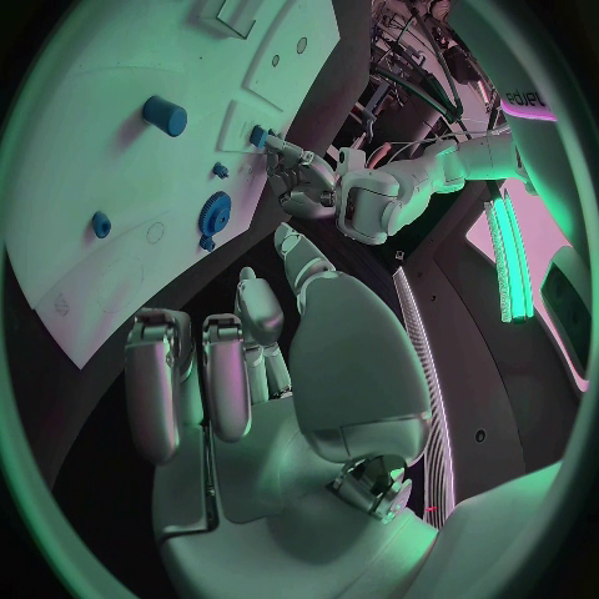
The spot at pixel (431, 297) sits 183.9 cm from the camera.
Of the spot at pixel (180, 268) and the spot at pixel (248, 220), the one farther from the camera is the spot at pixel (248, 220).
Along the camera's viewing axis, the spot at pixel (423, 337) is 166.7 cm out.
From the look of it, the spot at pixel (283, 124) is 23.2 cm from the camera.
From the look of it, the spot at pixel (182, 160) is 12.7 cm from the camera.
The picture puts the spot at pixel (424, 222) at a depth of 236.1 cm.
